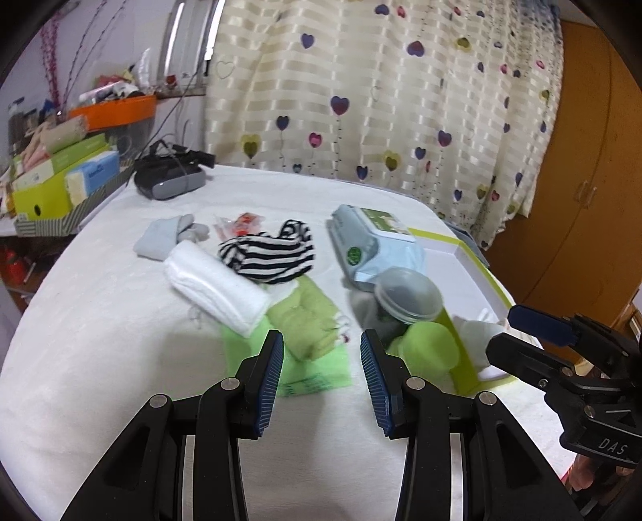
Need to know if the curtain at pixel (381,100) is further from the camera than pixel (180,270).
Yes.

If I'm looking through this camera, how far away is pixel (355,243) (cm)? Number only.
30.2

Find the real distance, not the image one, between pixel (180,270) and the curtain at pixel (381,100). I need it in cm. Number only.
73.5

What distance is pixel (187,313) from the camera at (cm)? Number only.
21.9

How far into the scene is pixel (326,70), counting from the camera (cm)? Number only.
55.7

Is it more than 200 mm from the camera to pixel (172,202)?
Yes.

